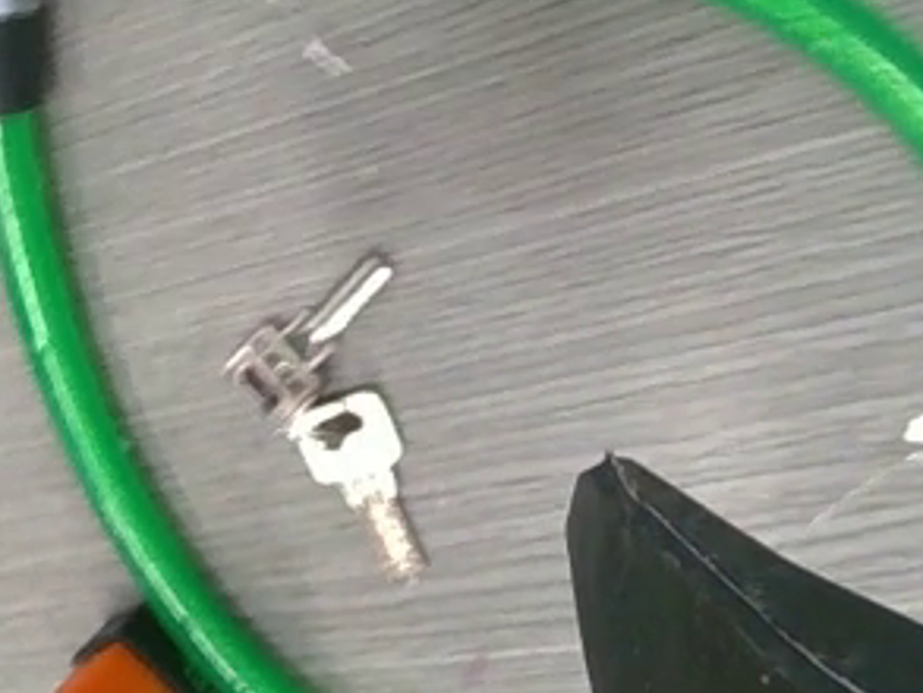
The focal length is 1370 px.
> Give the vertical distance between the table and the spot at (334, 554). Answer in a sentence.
Its height is 0.0 cm.
